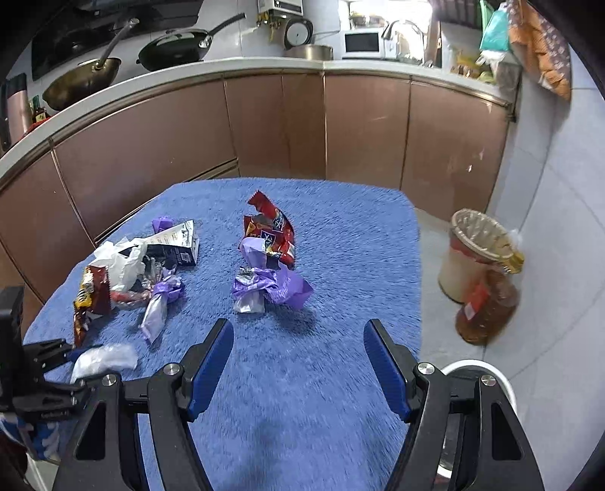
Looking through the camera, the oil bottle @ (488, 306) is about 51.7 cm away.
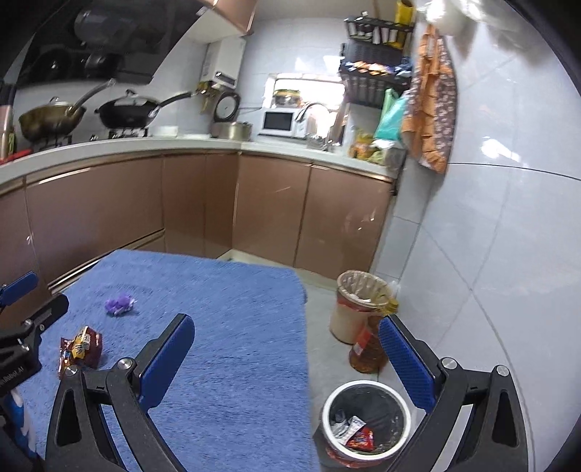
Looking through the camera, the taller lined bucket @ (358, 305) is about 86.8 cm away.
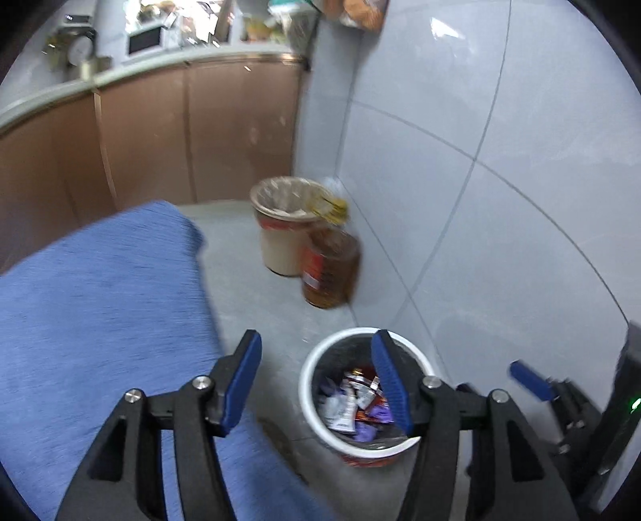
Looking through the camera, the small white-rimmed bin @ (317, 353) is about 41.2 cm away.
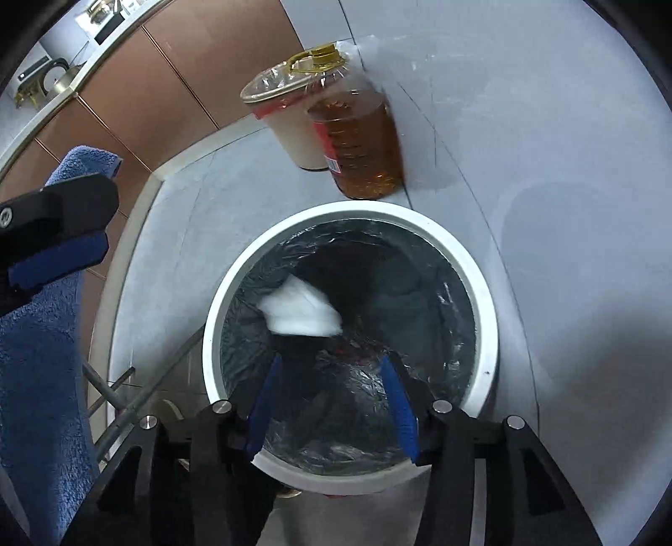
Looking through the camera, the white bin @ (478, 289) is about 17.1 cm away.
